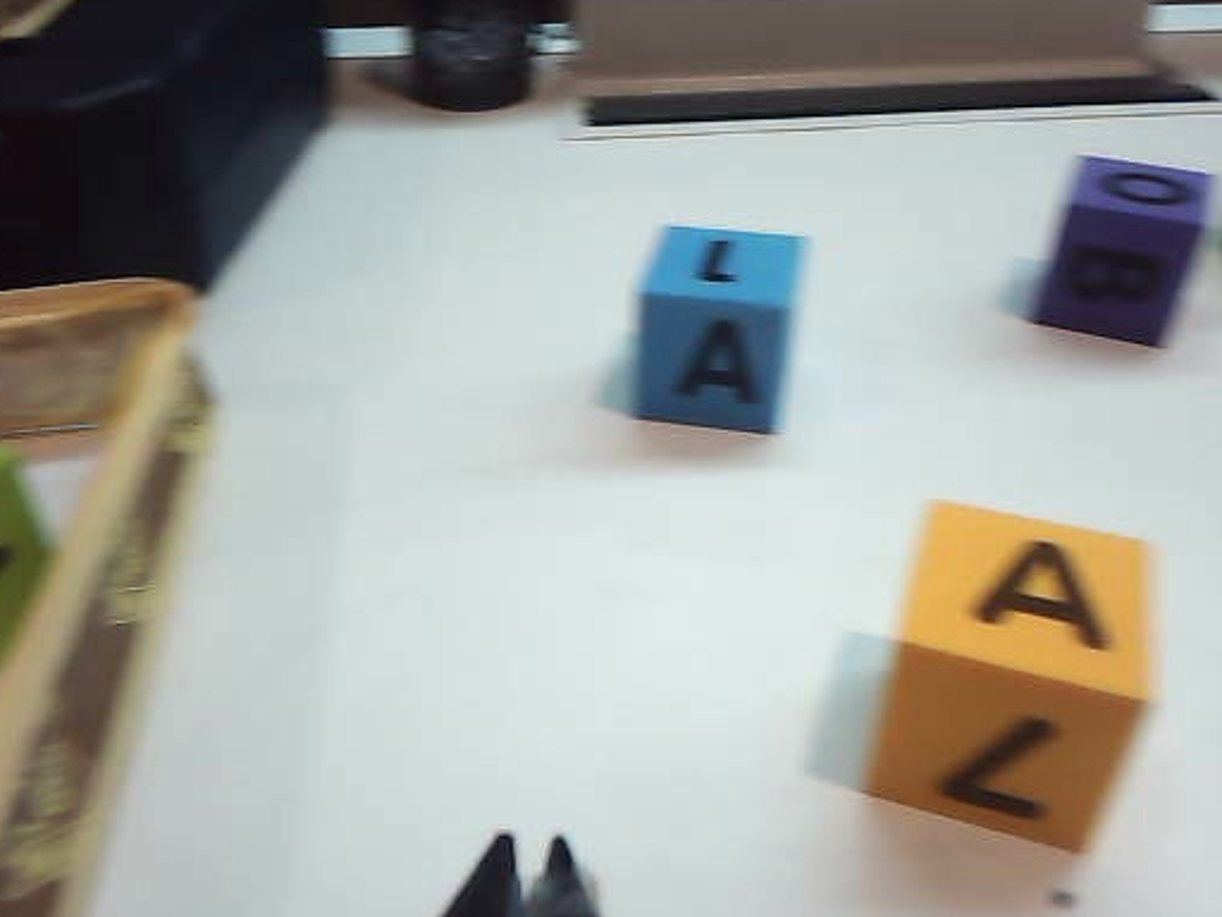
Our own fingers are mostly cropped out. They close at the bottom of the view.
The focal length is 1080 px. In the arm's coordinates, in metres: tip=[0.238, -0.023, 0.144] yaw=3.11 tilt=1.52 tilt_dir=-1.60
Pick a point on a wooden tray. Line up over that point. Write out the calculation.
Wooden tray: at (65, 559)
Going straight down, the gripper lands: below the image
Error right in the image ≈ -0.122 m
Error up in the image ≈ 0.131 m
Image right, in the arm's axes = (cos(yaw), sin(yaw)) = (cos(3.11), sin(3.11)) = (-1.000, 0.032)
Image up, in the arm's axes = (-sin(yaw), cos(yaw)) = (-0.032, -1.000)
Move = error right · image right + error up · image up = -0.122 · (-1.000, 0.032) + 0.131 · (-0.032, -1.000) = (0.118, -0.135) m
Target = tip + move = (0.238, -0.023) + (0.118, -0.135) = (0.356, -0.158) m
Length of the move = √(0.118² + (-0.135)²) = 0.179 m
Lined up before moving (within 0.02 m)? 0.179 ≥ 0.02, so no
